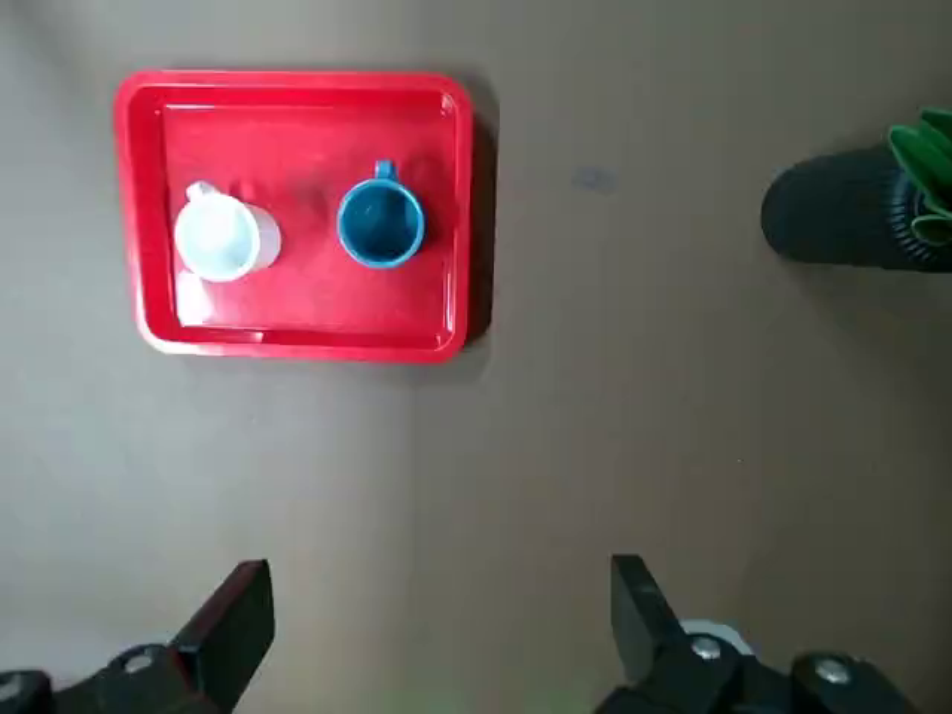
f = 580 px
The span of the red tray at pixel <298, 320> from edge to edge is 35.5 cm.
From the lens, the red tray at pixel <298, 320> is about 59.1 cm away.
